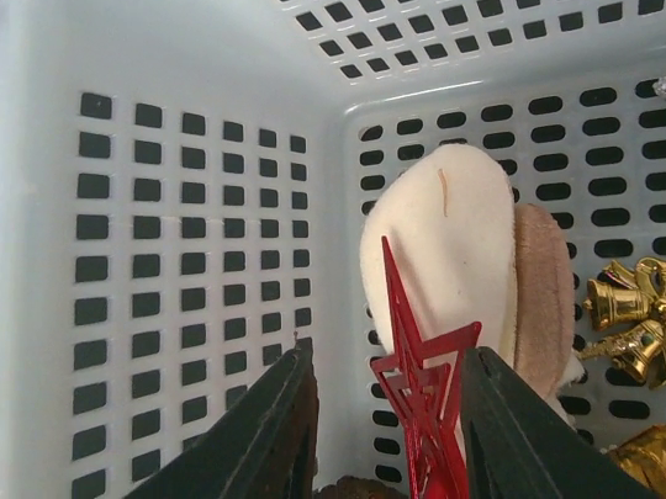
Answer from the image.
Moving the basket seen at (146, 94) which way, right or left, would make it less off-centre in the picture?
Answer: Right
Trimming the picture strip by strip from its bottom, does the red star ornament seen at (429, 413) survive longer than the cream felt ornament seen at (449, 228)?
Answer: No
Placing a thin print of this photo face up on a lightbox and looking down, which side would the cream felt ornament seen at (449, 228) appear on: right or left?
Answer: Right
